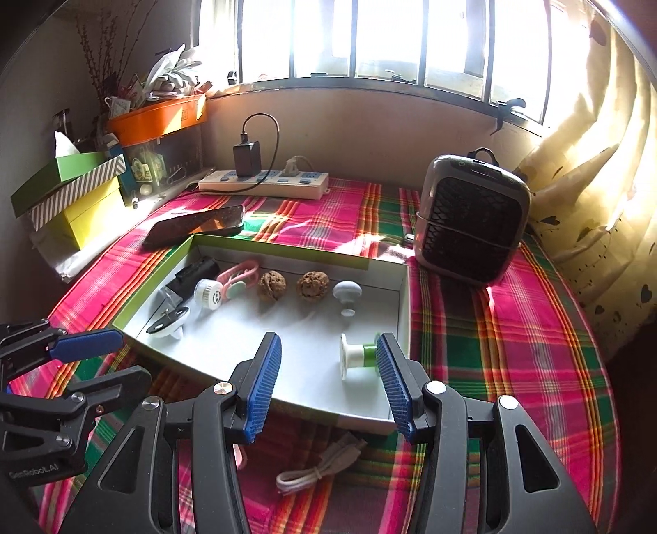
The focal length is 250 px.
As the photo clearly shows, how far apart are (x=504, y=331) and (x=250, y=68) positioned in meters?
0.70

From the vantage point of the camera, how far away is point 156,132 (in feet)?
1.25

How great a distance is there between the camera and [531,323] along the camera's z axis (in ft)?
0.70

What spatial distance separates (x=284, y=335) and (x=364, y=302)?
8.1cm

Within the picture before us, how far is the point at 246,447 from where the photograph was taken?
0.14 meters

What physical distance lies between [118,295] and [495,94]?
2.347ft

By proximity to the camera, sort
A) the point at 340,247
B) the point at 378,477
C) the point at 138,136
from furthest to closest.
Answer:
1. the point at 138,136
2. the point at 340,247
3. the point at 378,477

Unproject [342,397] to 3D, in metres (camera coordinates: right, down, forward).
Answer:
(0.012, 0.088, 0.167)

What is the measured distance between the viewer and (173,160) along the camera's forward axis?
0.48 m

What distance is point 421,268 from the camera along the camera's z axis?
11.04 inches

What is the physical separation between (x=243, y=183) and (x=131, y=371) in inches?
15.48

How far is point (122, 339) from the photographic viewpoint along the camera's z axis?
5.05 inches

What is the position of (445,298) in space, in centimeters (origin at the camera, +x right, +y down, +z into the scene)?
(12.5, 2.4, 24.4)

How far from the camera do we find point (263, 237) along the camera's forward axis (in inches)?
12.66

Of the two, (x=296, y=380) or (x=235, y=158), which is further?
(x=235, y=158)

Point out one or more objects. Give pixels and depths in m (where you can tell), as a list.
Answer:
- white-green spool (359, 355): 0.166 m
- phone (197, 224): 0.332 m
- orange tray (156, 119): 0.361 m
- white knob (347, 293): 0.220 m
- white cable (320, 468)
- curtain (595, 185)

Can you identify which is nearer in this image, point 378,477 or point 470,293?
point 378,477

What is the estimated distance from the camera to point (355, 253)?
0.30m
